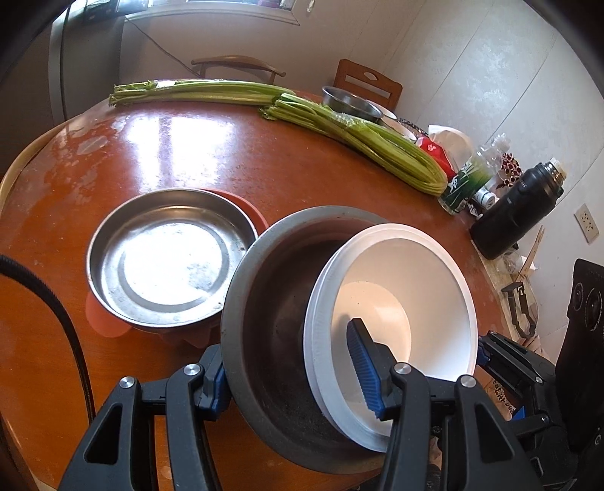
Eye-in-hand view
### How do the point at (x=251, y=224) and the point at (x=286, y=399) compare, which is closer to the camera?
point at (x=286, y=399)

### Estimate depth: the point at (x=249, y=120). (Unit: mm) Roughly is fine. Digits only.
362

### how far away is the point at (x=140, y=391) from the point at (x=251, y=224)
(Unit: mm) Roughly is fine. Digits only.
147

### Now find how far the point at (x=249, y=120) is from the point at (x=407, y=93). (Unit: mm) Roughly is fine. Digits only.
1135

